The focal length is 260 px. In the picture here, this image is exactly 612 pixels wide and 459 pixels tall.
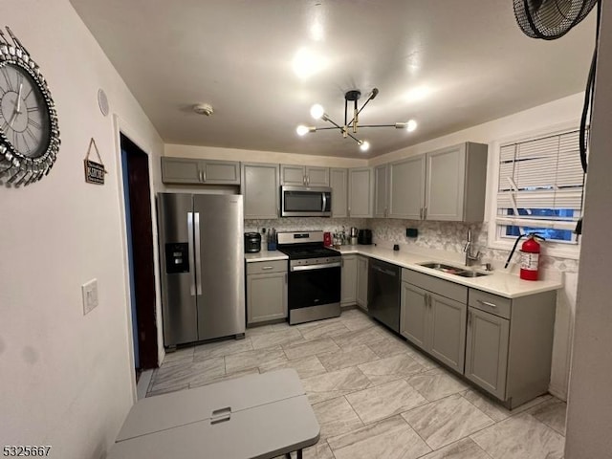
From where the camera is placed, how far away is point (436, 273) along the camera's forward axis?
2.44m

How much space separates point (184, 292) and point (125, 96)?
1.89 m

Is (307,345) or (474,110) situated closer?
(474,110)

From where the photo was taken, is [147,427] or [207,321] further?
[207,321]

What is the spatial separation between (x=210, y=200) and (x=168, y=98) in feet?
3.46

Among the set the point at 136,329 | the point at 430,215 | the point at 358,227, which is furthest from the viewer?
the point at 358,227

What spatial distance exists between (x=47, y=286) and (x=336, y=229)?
12.4ft

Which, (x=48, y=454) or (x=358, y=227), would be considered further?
(x=358, y=227)

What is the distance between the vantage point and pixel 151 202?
2.41 metres

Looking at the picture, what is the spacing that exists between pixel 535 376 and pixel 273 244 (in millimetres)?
3064

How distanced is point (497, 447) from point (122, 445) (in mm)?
2126

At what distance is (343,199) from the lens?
4016mm

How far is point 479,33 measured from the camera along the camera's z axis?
130cm

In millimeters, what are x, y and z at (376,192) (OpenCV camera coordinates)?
(1047, -548, 3844)

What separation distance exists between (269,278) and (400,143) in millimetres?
2496

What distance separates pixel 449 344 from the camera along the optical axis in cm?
234

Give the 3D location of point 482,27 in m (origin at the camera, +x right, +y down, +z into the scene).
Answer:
(0.86, -0.98, 1.25)

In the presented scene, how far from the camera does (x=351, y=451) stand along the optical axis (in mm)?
1641

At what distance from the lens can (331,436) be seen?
1.76 metres

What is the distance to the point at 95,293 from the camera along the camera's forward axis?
4.01 feet

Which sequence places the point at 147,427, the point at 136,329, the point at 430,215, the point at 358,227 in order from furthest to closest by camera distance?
the point at 358,227
the point at 430,215
the point at 136,329
the point at 147,427

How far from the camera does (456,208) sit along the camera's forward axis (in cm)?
260

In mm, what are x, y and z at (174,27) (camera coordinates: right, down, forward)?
(-642, -988, 1261)
